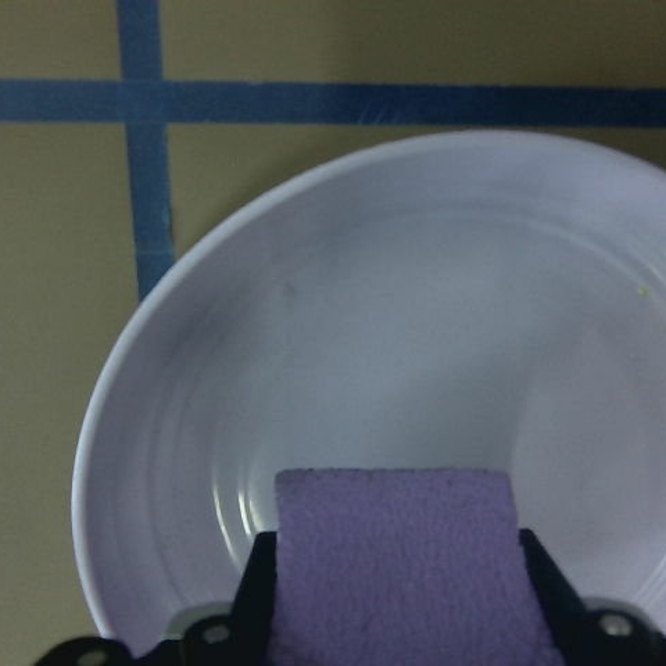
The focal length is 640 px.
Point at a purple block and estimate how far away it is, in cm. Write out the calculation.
Location: (401, 565)
Edges: (278, 568), (525, 568)
Apparent size = 525 - 278 = 247 px
True size ~ 4.7 cm
Distance from the camera = focal length * true size / apparent size = 640 * 4.7 / 247 = 12.2 cm
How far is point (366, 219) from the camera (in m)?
0.160
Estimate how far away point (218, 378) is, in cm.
17.1
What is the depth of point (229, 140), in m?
0.164
